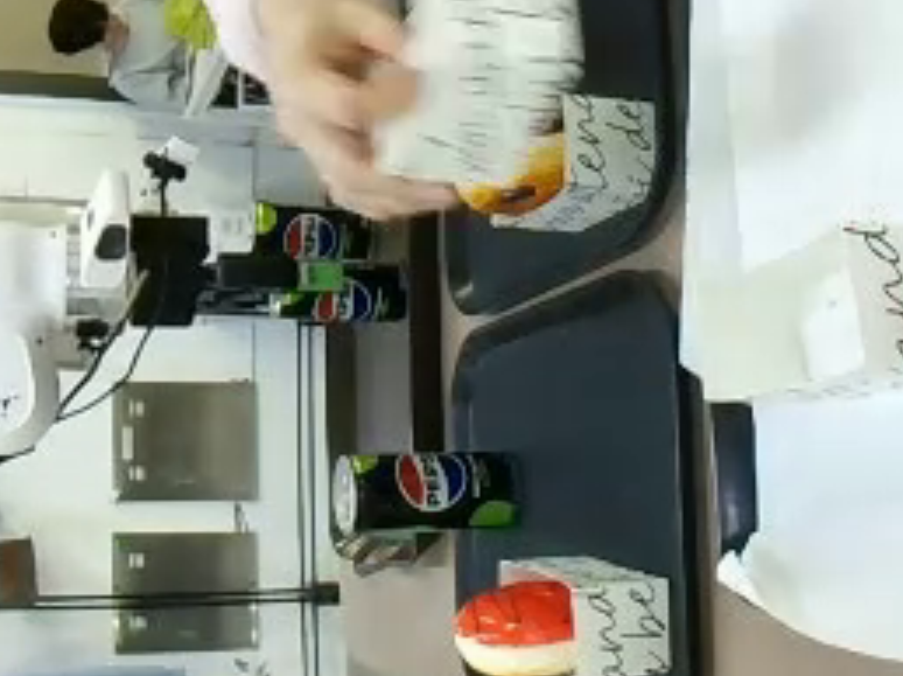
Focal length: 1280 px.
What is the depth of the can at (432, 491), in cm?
76.9
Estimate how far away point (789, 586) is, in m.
0.504
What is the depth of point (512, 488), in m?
0.769
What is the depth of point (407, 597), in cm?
93.3
